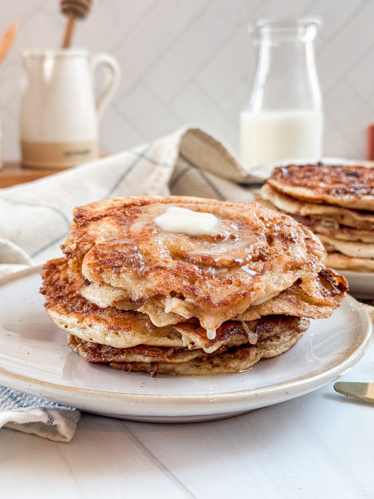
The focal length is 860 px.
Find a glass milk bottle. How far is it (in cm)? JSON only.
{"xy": [283, 96], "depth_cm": 83.8}
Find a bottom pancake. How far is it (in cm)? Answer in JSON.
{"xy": [193, 356], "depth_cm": 35.8}
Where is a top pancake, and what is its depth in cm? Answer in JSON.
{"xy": [190, 260], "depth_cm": 36.3}
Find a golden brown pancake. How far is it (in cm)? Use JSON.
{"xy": [183, 331], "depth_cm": 34.6}
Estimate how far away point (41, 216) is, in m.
0.578
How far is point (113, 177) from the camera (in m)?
0.641
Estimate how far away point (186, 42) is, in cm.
102.1
